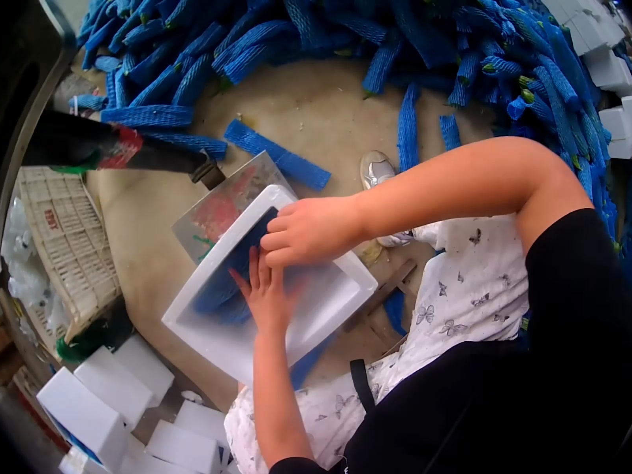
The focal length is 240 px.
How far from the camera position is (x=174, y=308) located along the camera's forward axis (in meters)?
0.359

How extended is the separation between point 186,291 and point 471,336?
468 millimetres

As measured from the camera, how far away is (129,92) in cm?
43.6

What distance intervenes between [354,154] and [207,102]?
40.9cm

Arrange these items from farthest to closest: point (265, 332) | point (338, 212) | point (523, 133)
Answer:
point (523, 133), point (265, 332), point (338, 212)

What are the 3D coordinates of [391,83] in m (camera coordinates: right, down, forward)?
(0.188, -0.381, 0.496)

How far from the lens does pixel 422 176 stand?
0.210 metres

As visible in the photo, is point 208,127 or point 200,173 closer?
point 200,173

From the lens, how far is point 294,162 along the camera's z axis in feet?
1.797

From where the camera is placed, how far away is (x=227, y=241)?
347 mm

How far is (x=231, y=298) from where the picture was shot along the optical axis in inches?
17.07

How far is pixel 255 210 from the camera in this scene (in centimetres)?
33.6

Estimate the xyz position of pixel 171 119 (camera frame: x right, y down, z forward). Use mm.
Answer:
(-350, -280, 459)

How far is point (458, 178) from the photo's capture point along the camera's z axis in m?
0.184

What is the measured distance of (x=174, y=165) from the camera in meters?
0.450

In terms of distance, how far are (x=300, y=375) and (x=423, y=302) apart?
0.424 metres

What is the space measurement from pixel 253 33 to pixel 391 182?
1.586 ft

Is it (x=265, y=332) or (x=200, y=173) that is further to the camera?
(x=200, y=173)

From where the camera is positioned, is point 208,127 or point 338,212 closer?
point 338,212

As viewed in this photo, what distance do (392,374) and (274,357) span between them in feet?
0.703

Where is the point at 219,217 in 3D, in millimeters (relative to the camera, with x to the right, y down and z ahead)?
(-215, -42, 511)

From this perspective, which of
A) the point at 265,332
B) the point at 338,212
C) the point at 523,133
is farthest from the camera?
the point at 523,133

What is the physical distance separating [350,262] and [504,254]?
22.8 cm
